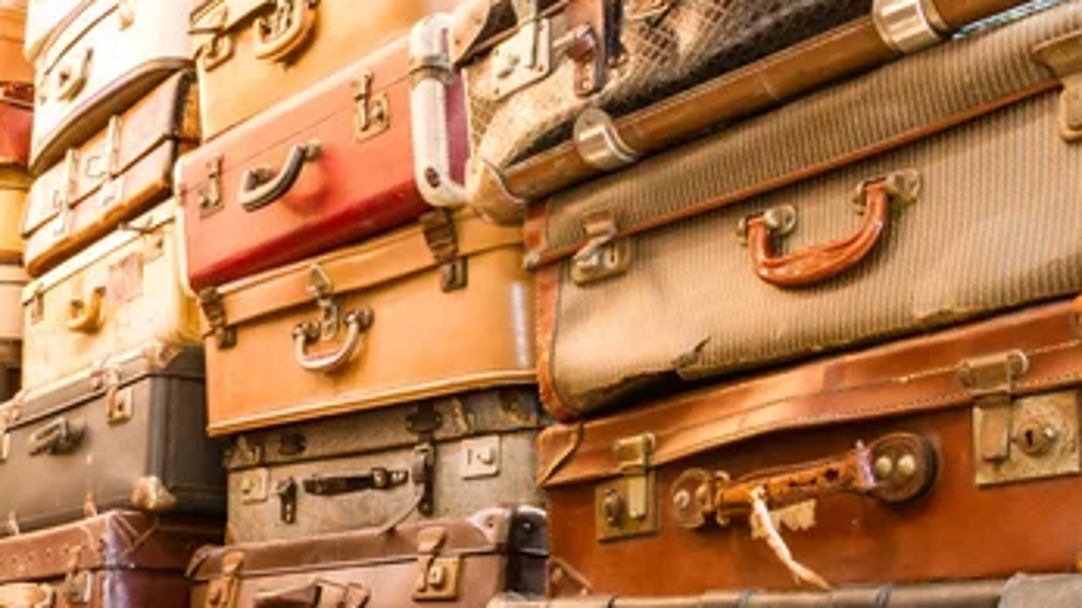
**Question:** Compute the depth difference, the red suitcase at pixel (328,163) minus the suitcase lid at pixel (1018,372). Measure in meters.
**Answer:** The additional distance from the camera to the red suitcase at pixel (328,163), beyond the suitcase lid at pixel (1018,372), is 0.82 m.

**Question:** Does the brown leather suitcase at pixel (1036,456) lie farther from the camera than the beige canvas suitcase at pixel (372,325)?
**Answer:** nope

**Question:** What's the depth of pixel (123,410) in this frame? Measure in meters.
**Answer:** The distance from the camera to pixel (123,410) is 2.90 m.

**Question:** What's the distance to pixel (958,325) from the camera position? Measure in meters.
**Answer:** The camera is separated from pixel (958,325) by 1.74 m.

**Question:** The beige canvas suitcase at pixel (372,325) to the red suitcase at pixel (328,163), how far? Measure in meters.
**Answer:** The Euclidean distance from the beige canvas suitcase at pixel (372,325) to the red suitcase at pixel (328,163) measures 0.21 m.

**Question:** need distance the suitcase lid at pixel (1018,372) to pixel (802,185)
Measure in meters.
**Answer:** From the suitcase lid at pixel (1018,372) to pixel (802,185) it is 0.31 m.

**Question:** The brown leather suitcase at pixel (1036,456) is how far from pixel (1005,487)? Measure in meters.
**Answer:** From pixel (1005,487) to the brown leather suitcase at pixel (1036,456) it is 0.04 m.

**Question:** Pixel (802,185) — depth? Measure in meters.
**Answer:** The camera sees pixel (802,185) at a depth of 1.87 m.

